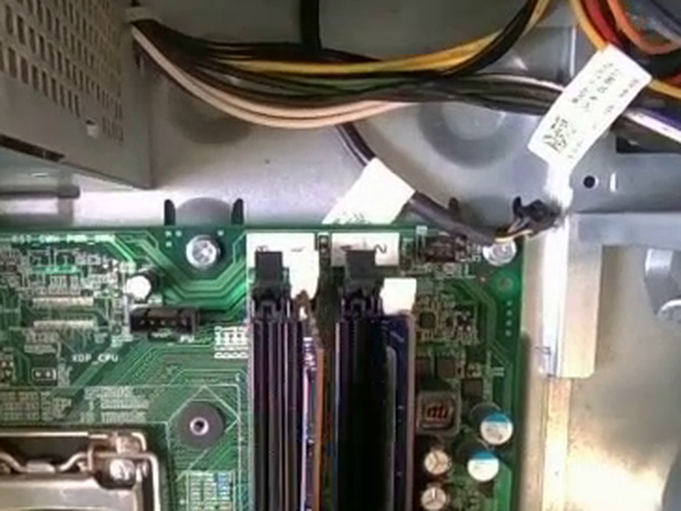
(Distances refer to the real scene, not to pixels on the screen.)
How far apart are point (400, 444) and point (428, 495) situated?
1.8 centimetres

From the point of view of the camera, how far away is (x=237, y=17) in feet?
0.61

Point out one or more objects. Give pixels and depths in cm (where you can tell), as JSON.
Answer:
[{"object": "green motherboard", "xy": [30, 304], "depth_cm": 17.3}, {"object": "ram", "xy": [321, 437]}]

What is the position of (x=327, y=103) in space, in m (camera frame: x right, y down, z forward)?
(-0.004, -0.036, 0.179)

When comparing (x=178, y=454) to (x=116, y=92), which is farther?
(x=178, y=454)

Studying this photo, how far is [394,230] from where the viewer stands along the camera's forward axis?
18.4cm

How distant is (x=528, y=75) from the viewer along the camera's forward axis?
19.2 centimetres

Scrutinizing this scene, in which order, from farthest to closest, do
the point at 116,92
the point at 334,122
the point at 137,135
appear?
the point at 334,122 → the point at 137,135 → the point at 116,92

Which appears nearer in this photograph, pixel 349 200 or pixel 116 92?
pixel 116 92

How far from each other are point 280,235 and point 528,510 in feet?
0.34

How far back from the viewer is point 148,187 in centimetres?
18.0

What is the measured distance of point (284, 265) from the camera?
16.4 cm

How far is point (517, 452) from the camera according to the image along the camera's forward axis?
20.2cm

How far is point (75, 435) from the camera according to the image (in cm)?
17.3

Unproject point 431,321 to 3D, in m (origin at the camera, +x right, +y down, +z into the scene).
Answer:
(0.022, 0.017, 0.187)

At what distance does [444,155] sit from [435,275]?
3.1cm

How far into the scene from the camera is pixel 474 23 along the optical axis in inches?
7.62

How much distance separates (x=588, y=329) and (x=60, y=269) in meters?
0.14
